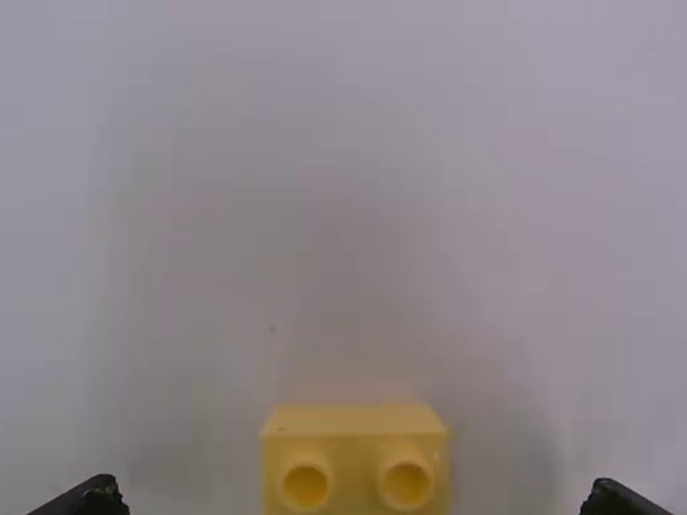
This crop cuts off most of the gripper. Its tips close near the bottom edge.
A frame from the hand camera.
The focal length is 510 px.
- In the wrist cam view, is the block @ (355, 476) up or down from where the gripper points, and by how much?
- 0.01 metres up
